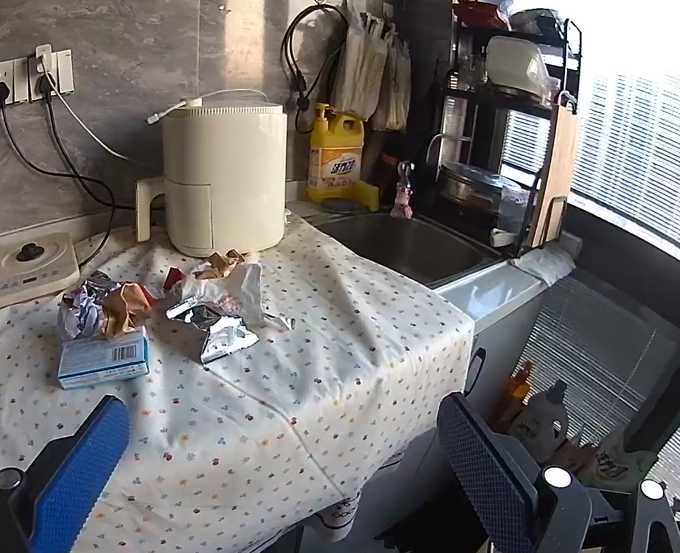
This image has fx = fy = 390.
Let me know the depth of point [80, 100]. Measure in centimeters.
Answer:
Roughly 55.4 cm.
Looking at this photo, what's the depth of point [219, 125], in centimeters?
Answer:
Around 52.8 cm.
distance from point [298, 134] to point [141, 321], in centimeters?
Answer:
It comes to 61.7 cm.
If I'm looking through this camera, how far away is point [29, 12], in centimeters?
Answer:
40.0 cm from the camera.
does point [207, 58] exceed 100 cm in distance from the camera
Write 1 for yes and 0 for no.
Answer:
0
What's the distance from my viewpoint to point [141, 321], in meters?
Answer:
Somewhere near 0.453 m.
